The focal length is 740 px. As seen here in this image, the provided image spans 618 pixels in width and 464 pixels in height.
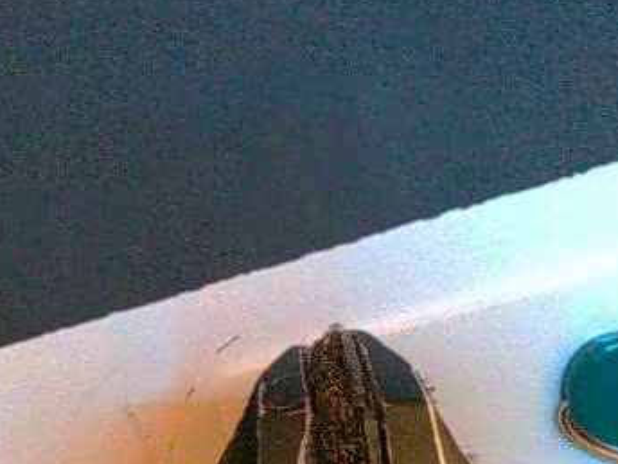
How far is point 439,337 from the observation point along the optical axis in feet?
0.398

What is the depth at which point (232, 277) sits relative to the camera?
0.416 feet

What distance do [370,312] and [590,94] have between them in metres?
0.050

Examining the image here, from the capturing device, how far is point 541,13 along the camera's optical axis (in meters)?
0.123

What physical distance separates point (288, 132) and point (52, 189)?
43 millimetres

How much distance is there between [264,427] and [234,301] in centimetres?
4.7

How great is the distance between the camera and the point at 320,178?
0.413ft

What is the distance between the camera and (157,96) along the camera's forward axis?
0.418 feet

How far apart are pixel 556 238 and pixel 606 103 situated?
0.076ft

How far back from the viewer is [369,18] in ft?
0.411

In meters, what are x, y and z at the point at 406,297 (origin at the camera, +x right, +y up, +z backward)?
(0.016, -0.011, -0.123)

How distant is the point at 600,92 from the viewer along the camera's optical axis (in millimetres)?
123

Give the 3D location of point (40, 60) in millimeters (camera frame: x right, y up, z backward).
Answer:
(-48, 31, -129)

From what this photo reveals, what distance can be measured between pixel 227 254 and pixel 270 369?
3.8 centimetres

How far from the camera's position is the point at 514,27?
0.124 meters

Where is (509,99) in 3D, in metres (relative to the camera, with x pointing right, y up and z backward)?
(0.032, 0.021, -0.124)

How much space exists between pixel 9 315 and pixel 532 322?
9.0 cm

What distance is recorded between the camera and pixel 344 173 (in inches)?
4.94
